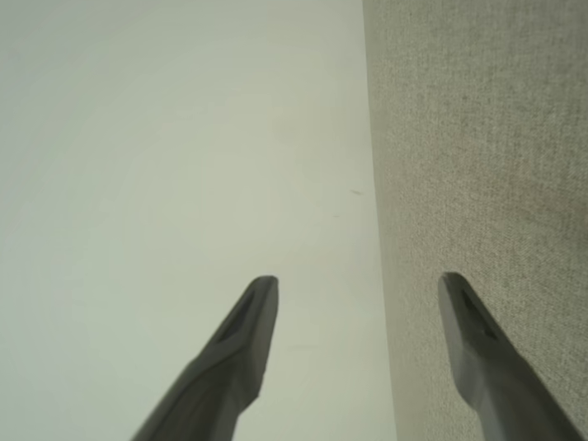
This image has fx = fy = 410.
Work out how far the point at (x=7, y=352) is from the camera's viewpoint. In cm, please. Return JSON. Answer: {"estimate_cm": 64.5}
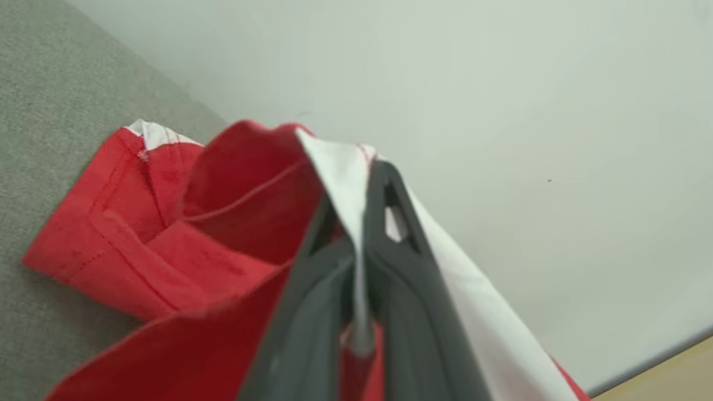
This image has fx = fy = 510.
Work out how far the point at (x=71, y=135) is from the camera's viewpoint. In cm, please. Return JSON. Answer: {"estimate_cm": 23.6}
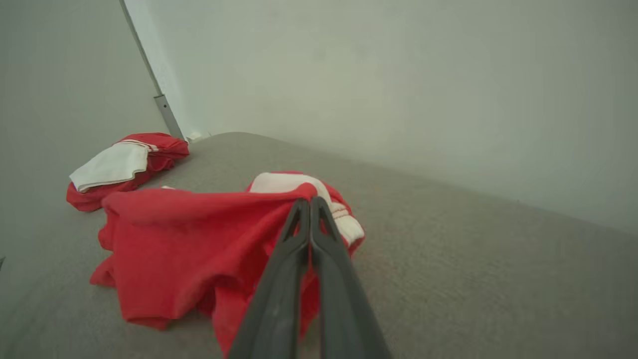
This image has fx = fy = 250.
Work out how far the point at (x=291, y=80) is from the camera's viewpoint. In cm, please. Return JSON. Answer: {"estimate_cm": 56.3}
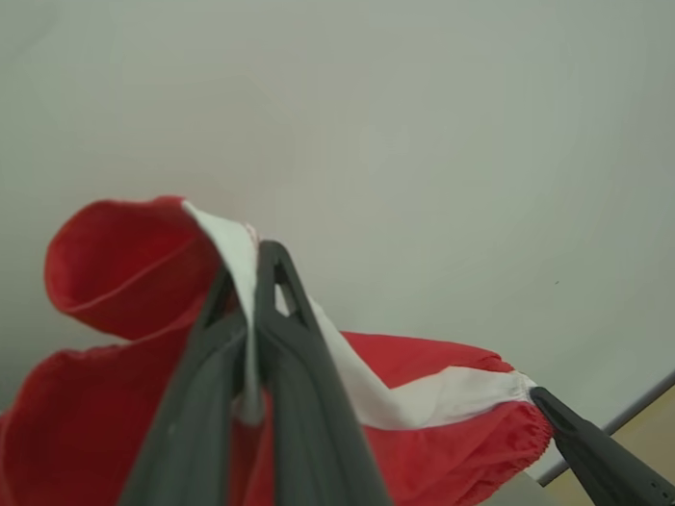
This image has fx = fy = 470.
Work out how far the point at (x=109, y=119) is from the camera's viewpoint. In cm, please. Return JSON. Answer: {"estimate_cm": 22.3}
